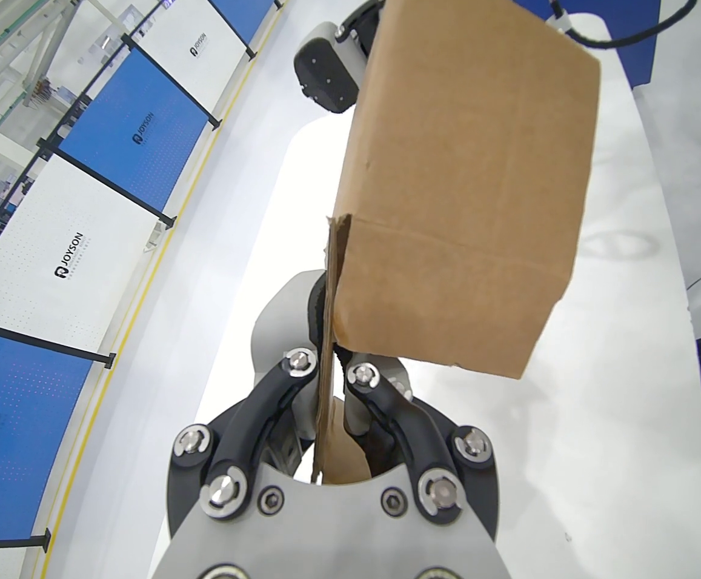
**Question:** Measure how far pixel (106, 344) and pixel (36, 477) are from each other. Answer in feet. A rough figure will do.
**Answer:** 3 ft.

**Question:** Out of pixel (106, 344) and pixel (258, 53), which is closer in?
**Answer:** Pixel (106, 344).

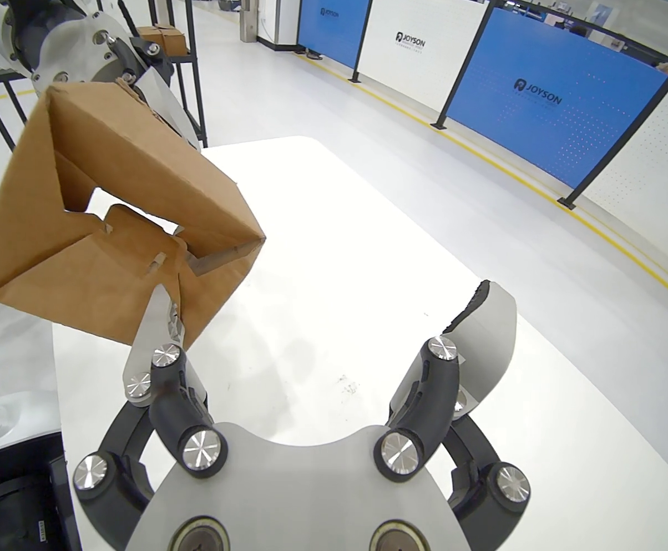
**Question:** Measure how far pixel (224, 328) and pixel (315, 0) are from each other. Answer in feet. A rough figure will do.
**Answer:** 14 ft.

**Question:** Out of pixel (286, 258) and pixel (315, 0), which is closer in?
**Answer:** Pixel (286, 258).

